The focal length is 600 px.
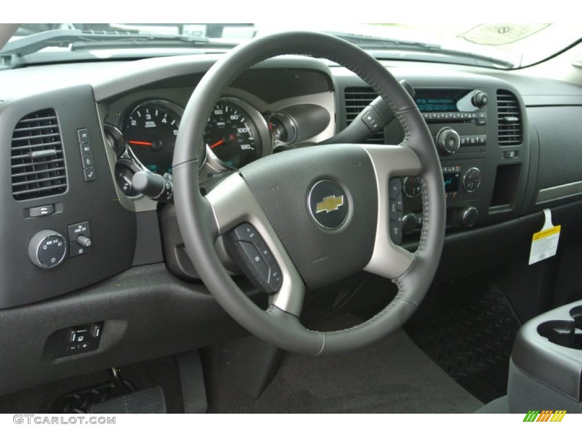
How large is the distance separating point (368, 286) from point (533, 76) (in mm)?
1289

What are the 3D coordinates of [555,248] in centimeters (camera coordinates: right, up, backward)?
(101, -11, -227)

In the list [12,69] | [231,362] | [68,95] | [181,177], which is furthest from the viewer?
[231,362]

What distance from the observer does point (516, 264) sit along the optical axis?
229 cm

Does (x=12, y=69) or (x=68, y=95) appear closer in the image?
(x=68, y=95)

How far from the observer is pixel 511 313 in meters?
2.25

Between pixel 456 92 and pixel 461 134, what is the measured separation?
139 millimetres

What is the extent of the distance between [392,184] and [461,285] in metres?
1.11

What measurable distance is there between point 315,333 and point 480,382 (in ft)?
4.18

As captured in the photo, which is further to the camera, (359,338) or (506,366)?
(506,366)

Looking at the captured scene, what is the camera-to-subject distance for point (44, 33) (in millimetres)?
1522

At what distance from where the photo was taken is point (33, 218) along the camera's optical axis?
1.16m

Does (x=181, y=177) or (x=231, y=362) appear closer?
(x=181, y=177)

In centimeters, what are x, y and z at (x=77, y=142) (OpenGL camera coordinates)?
(-44, 15, -121)

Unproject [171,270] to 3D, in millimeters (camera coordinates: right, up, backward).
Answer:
(-280, -122, -1394)

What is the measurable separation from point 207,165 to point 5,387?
0.66 meters

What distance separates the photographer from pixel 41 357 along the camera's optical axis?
1293 millimetres

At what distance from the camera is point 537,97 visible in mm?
2207

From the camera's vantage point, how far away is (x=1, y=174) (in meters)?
1.11

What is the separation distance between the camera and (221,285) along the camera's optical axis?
3.30 feet

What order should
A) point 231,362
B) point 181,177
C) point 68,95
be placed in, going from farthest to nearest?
point 231,362, point 68,95, point 181,177

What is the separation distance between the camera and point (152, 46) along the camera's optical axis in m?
1.70

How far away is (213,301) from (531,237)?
130cm
